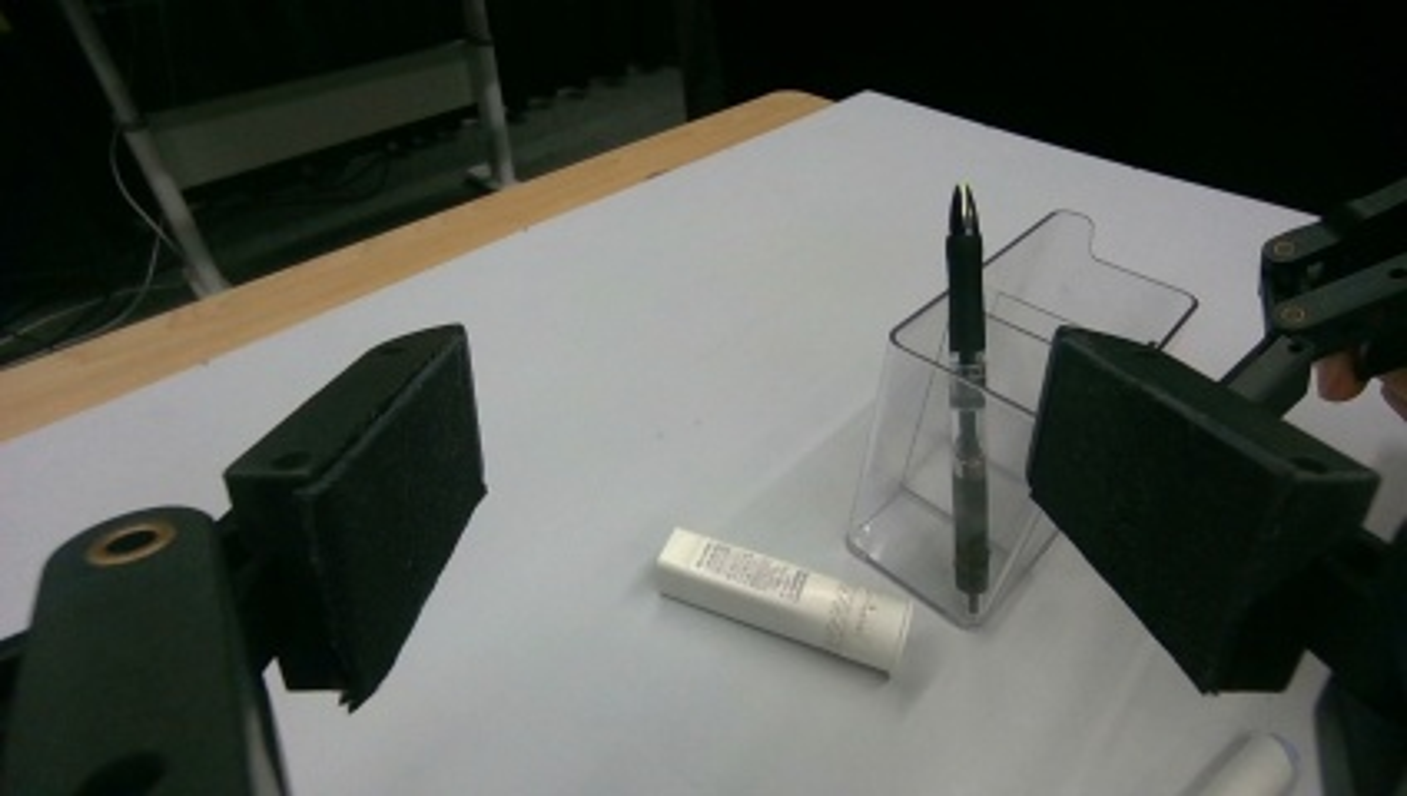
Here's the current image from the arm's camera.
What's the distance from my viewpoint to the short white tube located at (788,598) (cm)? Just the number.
24.2
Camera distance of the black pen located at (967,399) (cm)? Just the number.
20.6
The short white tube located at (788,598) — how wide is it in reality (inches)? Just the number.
0.9
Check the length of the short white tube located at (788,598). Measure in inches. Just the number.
3.4
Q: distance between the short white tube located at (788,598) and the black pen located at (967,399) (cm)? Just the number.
9.0
